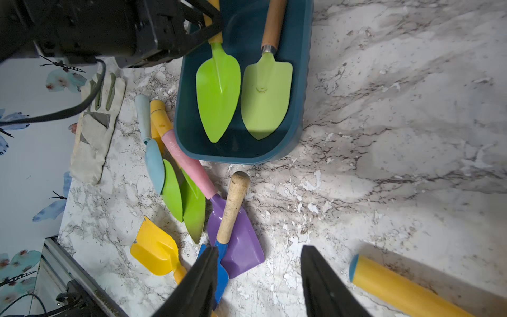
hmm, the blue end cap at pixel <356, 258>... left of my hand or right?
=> right
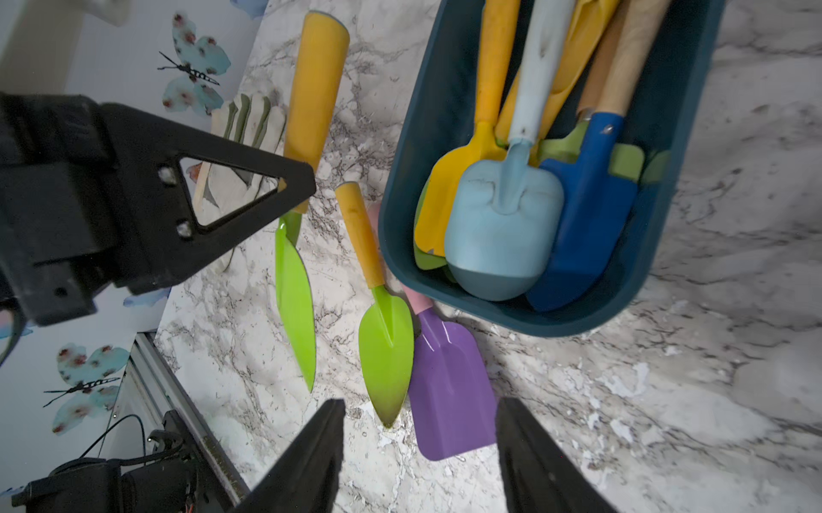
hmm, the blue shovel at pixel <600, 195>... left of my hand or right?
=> right
